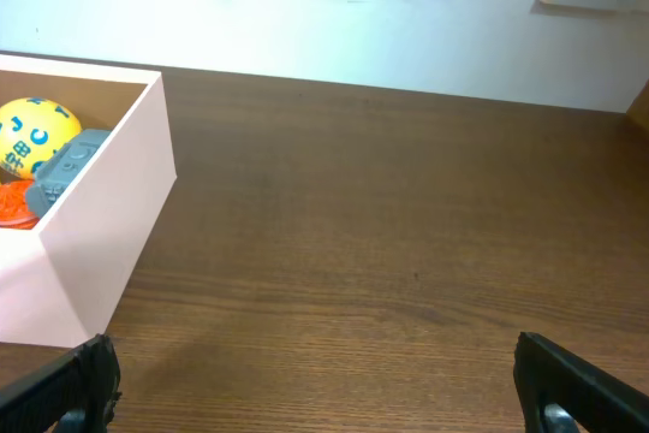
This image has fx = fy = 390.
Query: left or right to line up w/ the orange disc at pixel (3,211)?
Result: left
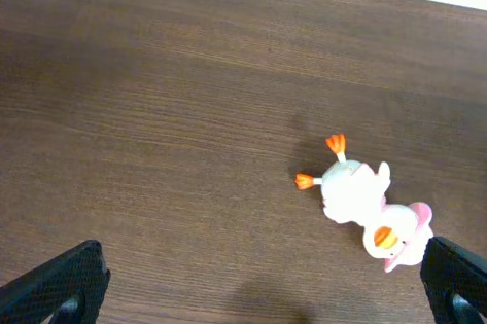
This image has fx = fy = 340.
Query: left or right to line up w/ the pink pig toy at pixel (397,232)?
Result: right
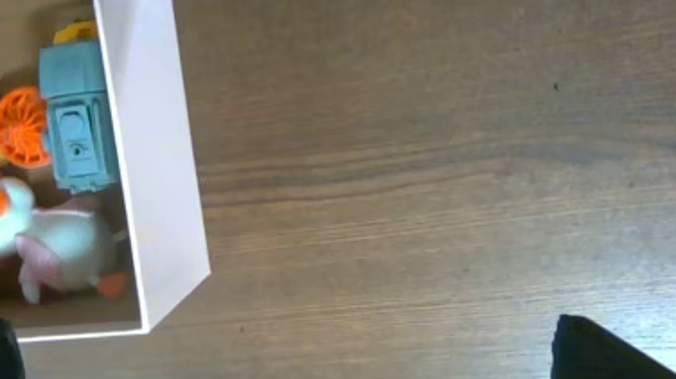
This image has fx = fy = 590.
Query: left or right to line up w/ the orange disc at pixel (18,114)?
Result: left
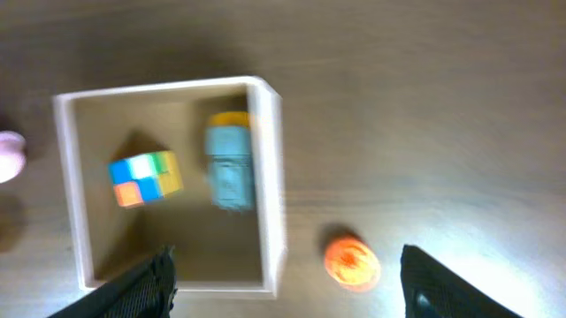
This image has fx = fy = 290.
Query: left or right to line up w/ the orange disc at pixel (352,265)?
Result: right
